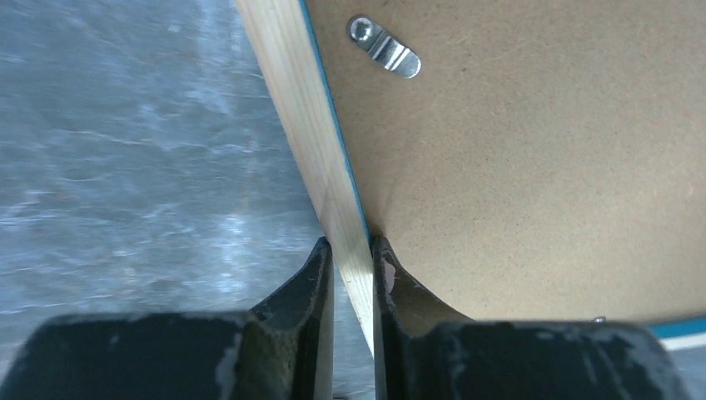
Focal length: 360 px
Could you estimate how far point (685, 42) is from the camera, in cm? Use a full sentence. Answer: The distance between the lens and point (685, 42) is 11.1cm.
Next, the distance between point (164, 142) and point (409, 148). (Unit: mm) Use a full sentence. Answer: The segment joining point (164, 142) and point (409, 148) has a length of 87mm.
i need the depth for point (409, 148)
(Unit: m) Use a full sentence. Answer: The z-distance from the camera to point (409, 148) is 0.129m.
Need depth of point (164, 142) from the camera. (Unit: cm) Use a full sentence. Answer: Point (164, 142) appears at a camera distance of 12.6cm.
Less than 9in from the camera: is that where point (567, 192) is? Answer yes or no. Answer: yes
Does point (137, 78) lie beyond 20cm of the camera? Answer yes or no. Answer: no
